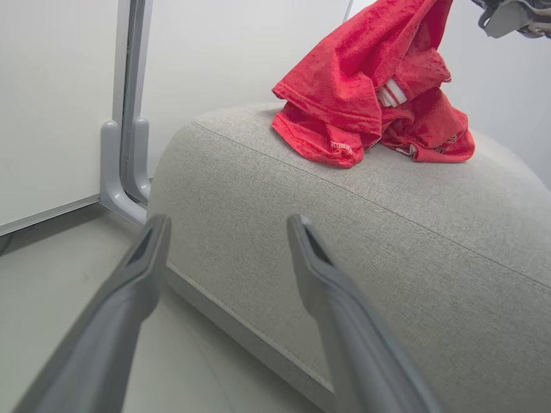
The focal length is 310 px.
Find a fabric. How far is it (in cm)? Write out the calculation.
Pixel: (333, 120)
Edge pixels: (281, 80), (448, 72)
Size in pixels = √((448 - 281)² + (80 - 72)²) = 167 px
Real size ≈ 19.2 cm
Distance = focal length · real size / size in pixels = 310 · 19.2 / 167 = 35.6 cm
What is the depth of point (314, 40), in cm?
118.3
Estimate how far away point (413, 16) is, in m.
0.337
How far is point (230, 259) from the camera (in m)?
0.390
